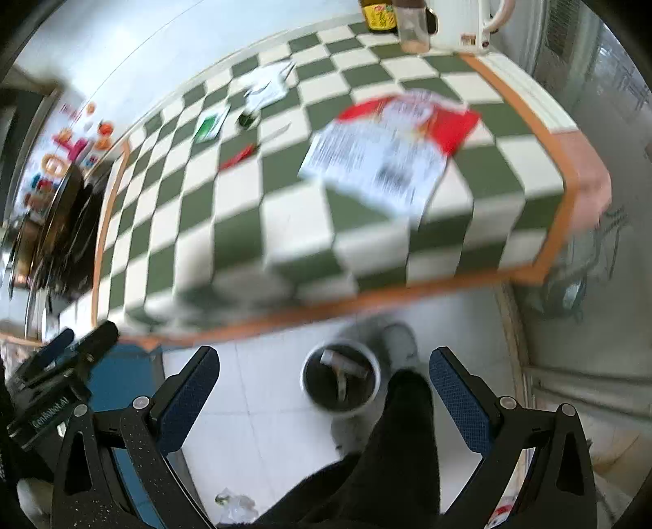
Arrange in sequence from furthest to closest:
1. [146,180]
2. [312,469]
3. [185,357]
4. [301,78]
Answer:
[185,357] > [312,469] > [146,180] > [301,78]

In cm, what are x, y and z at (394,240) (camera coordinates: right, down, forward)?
(7.3, -2.6, 26.0)

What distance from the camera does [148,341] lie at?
1.606 ft

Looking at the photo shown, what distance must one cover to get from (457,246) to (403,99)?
8.52 inches

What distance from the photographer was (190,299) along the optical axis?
0.31 m

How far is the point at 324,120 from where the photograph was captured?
31.4cm

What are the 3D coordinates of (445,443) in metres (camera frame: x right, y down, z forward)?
(0.499, 0.731, 0.756)

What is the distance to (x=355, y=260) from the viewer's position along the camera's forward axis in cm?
28.5

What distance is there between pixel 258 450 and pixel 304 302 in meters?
1.05

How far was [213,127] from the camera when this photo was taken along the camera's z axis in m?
0.39

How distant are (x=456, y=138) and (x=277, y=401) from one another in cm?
113.1

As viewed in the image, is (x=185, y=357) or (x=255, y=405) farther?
(x=185, y=357)

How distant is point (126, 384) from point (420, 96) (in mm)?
1567

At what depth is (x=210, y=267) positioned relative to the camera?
0.963ft

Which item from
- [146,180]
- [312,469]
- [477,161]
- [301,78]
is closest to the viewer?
[477,161]

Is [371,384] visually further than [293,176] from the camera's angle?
Yes

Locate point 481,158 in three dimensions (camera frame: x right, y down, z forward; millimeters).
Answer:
(181, -127, 236)

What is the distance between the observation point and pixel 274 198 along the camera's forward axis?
294 millimetres

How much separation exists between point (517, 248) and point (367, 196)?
0.25 metres

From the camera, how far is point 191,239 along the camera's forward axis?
0.32 meters

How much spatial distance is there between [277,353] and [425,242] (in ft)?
3.12

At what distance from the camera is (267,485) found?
2.847 feet

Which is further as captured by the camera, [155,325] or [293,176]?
[155,325]
